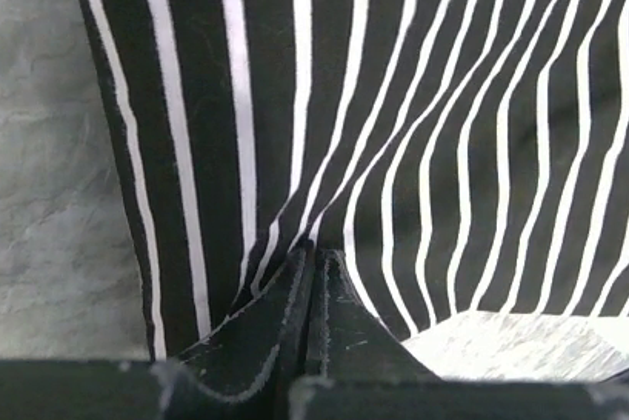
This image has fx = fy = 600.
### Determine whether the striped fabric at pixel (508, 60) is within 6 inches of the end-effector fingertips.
Yes

